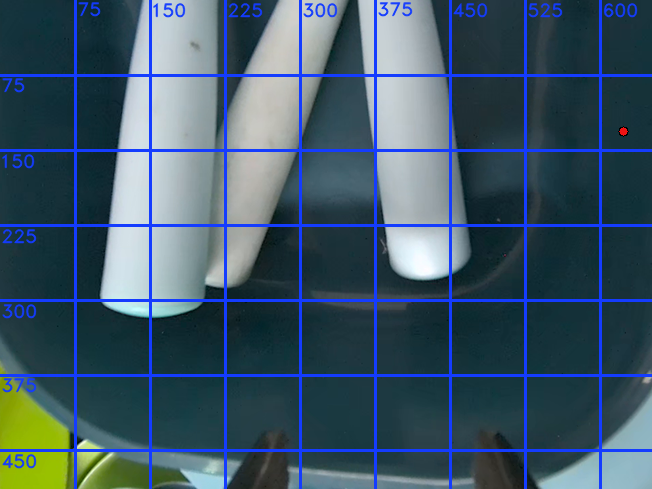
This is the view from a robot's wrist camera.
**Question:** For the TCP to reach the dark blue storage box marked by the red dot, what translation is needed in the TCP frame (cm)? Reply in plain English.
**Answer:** 5.2 centimetres to the right, 5.4 centimetres up and 3.2 centimetres forward in the gripper frame.

